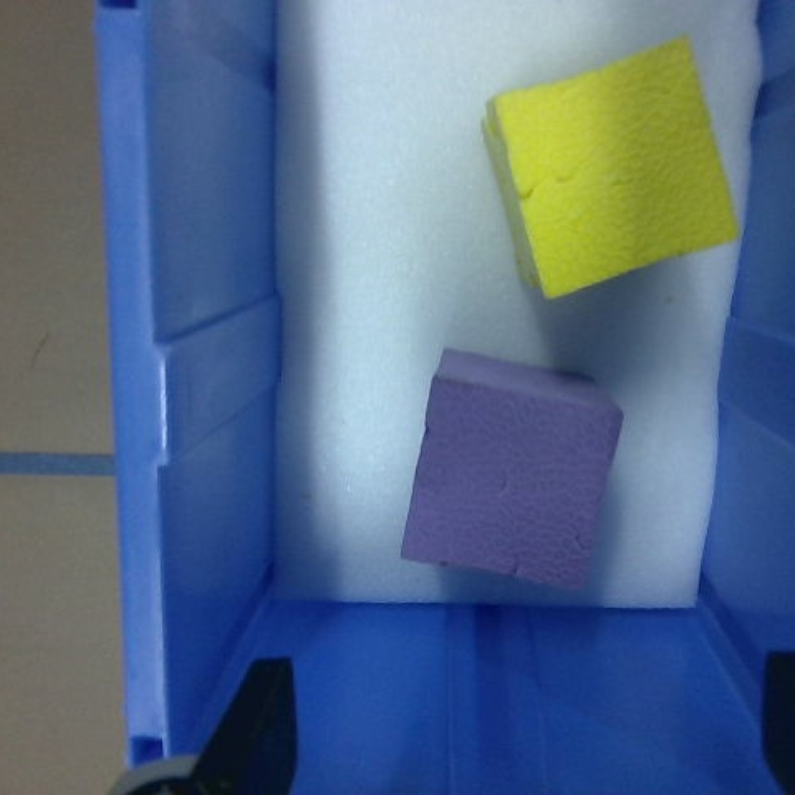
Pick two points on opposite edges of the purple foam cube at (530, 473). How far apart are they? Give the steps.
Actual size ≈ 5.8 cm
Opposite edges: (420, 453), (604, 487)
Size in pixels = √((604 - 420)² + (487 - 453)²) = 187 px
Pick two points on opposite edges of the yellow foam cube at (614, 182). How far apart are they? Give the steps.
Actual size ≈ 5.7 cm
Opposite edges: (580, 73), (641, 268)
Size in pixels = √((641 - 580)² + (268 - 73)²) = 204 px
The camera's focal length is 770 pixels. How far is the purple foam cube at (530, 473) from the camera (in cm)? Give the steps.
Distance = focal length · actual size / size in pixels = 770 · 5.8 / 187 = 23.9 cm
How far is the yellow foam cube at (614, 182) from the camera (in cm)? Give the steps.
Distance = focal length · actual size / size in pixels = 770 · 5.7 / 204 = 21.5 cm
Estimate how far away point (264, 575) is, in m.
0.292
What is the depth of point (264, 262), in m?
0.269
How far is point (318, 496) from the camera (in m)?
0.298
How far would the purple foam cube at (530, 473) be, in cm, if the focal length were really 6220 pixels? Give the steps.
Distance = focal length · actual size / size in pixels = 6220 · 5.8 / 187 = 192.9 cm
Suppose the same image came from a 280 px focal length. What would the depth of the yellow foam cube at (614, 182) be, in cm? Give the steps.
Distance = focal length · actual size / size in pixels = 280 · 5.7 / 204 = 7.8 cm
